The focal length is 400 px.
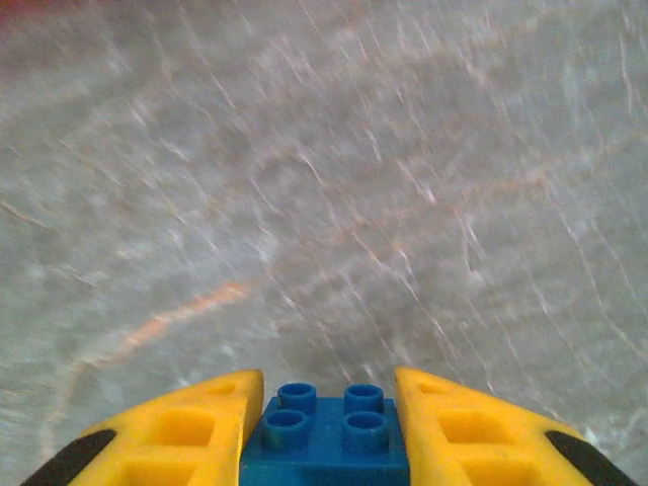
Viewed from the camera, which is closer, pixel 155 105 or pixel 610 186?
pixel 610 186

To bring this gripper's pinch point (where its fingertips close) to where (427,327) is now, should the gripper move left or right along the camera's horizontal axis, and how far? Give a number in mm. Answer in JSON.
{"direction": "right", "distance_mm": 33}

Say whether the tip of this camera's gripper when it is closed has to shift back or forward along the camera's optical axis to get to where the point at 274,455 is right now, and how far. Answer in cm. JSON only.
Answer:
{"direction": "back", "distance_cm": 2.2}

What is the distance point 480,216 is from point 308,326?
0.232 ft

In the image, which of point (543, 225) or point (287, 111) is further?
point (287, 111)

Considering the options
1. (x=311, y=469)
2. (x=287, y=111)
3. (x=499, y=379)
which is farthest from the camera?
(x=287, y=111)

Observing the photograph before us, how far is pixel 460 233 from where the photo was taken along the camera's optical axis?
0.135 metres

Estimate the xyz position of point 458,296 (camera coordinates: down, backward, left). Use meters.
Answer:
(0.019, -0.133, -0.044)

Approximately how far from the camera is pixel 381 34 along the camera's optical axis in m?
0.149

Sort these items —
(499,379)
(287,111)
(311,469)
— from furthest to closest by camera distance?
(287,111) > (499,379) > (311,469)

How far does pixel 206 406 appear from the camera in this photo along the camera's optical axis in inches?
2.80

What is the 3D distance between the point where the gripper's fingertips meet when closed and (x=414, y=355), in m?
0.049

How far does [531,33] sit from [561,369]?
11.6 centimetres

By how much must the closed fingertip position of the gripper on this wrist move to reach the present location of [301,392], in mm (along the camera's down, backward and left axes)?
(1, 1, 7)

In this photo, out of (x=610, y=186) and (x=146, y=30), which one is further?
(x=146, y=30)

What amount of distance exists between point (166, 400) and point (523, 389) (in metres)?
0.108

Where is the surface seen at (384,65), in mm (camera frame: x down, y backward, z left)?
(-65, -148, -21)

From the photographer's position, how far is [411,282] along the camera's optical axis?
13.6 centimetres

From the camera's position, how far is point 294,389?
3.65 inches

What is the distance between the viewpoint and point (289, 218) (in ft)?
0.479

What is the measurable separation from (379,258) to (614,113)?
0.305ft

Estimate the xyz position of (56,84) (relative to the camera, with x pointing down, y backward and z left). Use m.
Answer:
(-0.068, -0.171, 0.119)

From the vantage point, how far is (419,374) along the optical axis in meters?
0.086

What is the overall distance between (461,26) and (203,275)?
133 mm

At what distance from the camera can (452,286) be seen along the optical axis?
5.26 inches

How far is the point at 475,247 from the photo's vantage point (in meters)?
0.134

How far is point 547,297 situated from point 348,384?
7.2 centimetres
